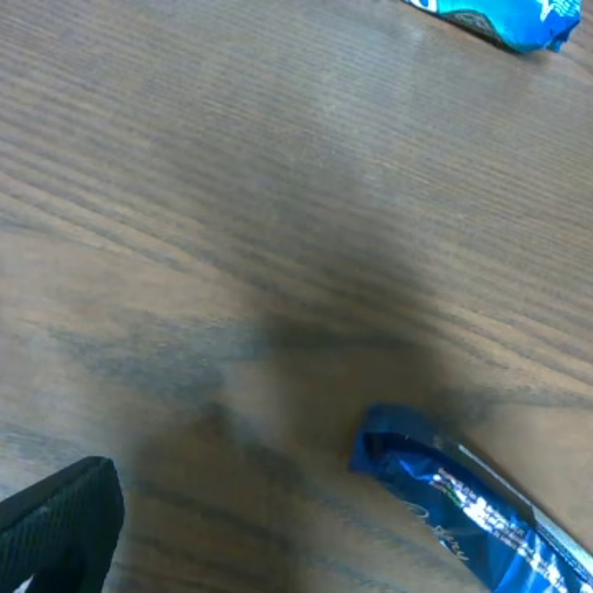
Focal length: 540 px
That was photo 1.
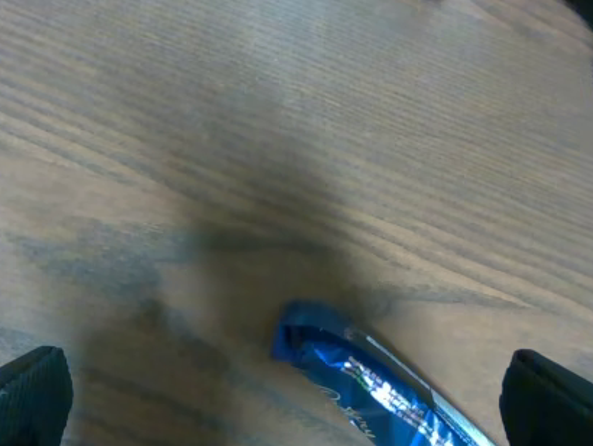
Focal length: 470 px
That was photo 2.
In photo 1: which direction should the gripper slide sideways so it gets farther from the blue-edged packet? left
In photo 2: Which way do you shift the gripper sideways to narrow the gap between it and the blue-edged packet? right
